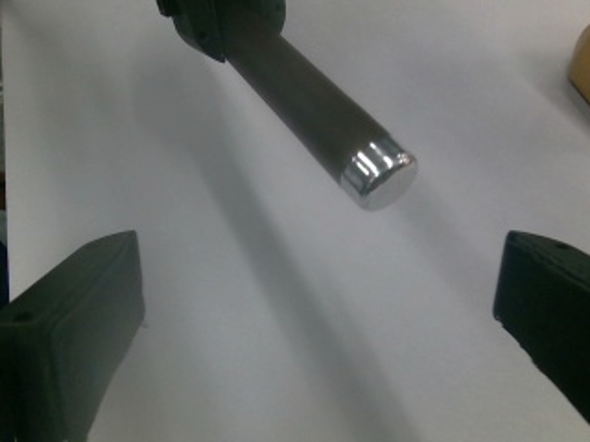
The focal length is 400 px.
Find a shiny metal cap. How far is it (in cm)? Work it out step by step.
Position in the image: (378, 175)
Edges: (354, 198), (403, 149)
Size in pixels = sqrt((403 - 354)**2 + (198 - 149)**2) = 69 px
Physical size ~ 1.7 cm
Distance = focal length * physical size / size in pixels = 400 * 1.7 / 69 = 9.9 cm
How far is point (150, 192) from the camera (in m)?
0.207
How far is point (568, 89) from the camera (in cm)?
23.0
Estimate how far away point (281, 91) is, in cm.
11.9
